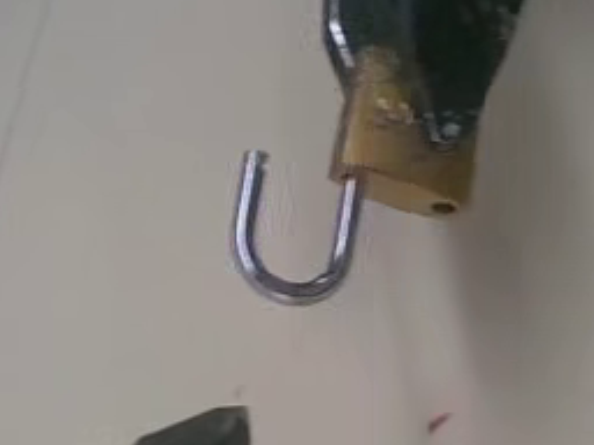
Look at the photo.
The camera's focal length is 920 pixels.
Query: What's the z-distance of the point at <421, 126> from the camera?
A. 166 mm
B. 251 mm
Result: A
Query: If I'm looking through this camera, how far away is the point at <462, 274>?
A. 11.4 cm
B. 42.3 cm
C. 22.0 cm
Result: C
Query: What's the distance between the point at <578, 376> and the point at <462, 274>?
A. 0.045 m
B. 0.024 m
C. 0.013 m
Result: A
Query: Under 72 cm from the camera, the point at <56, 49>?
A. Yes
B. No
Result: A
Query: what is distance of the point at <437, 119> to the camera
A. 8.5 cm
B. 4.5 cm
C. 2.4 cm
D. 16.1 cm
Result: D
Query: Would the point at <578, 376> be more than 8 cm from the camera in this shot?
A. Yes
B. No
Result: A
